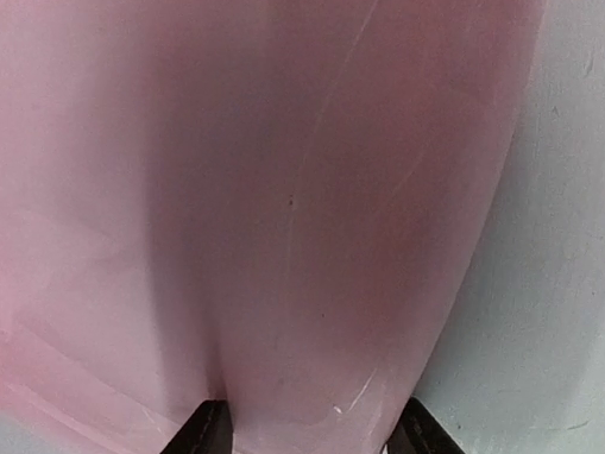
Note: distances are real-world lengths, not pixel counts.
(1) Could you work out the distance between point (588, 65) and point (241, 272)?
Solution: 0.092 m
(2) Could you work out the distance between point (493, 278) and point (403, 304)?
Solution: 0.021 m
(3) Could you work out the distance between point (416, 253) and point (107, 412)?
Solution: 0.113 m
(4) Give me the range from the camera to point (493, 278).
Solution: 0.084 m
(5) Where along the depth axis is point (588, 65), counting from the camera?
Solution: 0.069 m
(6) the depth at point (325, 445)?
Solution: 0.104 m
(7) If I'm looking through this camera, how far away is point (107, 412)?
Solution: 0.119 m
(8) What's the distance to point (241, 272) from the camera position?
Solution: 0.095 m
